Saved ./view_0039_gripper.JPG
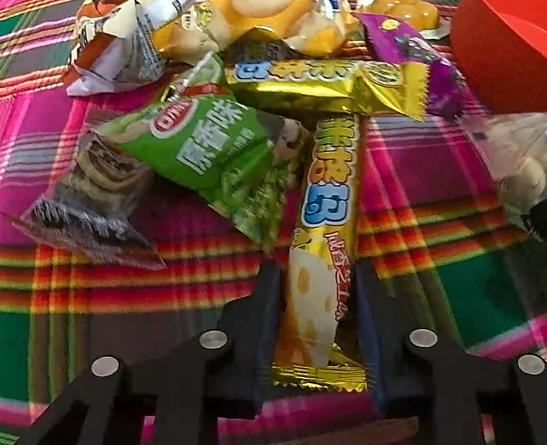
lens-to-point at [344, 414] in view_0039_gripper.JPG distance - 11 centimeters
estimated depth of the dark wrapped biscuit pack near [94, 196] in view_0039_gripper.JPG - 12 centimeters
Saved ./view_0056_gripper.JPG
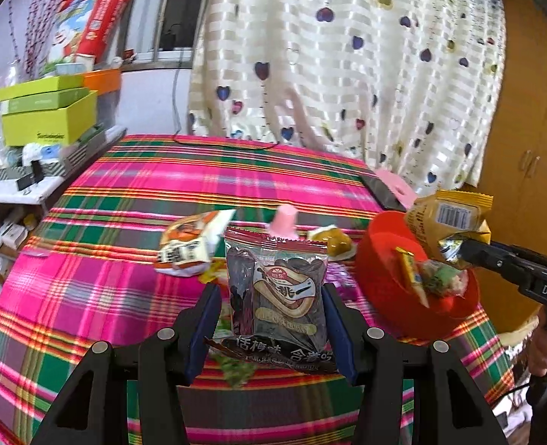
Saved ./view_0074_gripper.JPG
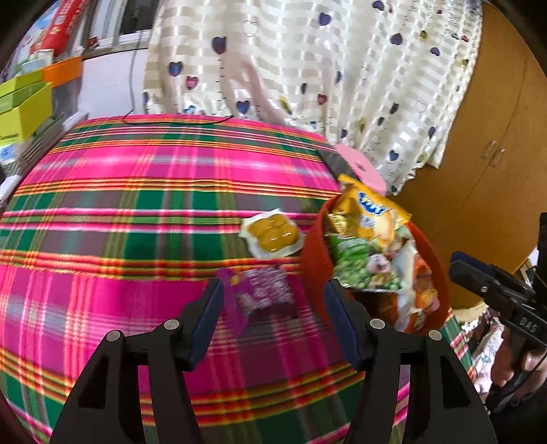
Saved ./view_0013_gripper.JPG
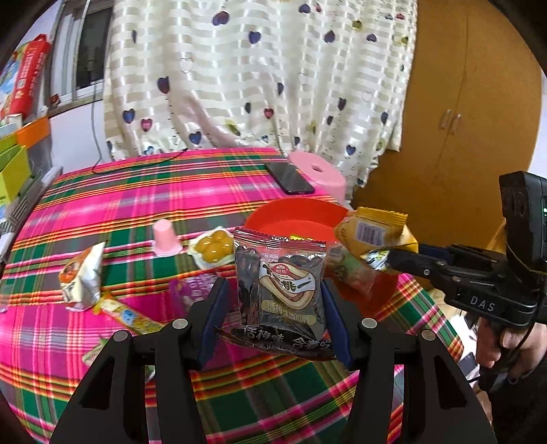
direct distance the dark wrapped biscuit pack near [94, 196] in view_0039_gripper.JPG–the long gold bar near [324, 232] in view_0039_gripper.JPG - 8 centimeters
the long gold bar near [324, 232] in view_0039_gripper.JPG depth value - 12 centimeters
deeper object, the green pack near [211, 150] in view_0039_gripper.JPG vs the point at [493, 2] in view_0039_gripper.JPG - the point at [493, 2] in view_0039_gripper.JPG
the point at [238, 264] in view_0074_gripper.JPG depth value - 22 centimeters
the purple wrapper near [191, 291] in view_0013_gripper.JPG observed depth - 20 centimeters
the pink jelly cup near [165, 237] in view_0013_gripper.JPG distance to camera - 26 centimeters
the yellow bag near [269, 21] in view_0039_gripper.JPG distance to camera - 14 centimeters
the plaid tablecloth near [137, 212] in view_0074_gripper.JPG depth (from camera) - 22 centimeters
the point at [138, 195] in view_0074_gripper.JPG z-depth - 24 centimeters
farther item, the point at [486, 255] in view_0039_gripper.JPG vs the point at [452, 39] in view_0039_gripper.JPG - the point at [452, 39] in view_0039_gripper.JPG
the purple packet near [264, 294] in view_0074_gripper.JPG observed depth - 16 centimeters
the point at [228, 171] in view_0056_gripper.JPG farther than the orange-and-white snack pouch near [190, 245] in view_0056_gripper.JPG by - 25 centimeters
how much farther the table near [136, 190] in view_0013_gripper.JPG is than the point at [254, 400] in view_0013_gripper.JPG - 23 centimeters
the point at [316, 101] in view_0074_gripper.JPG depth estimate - 65 centimeters
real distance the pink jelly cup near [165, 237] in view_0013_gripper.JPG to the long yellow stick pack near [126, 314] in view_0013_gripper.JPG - 12 centimeters
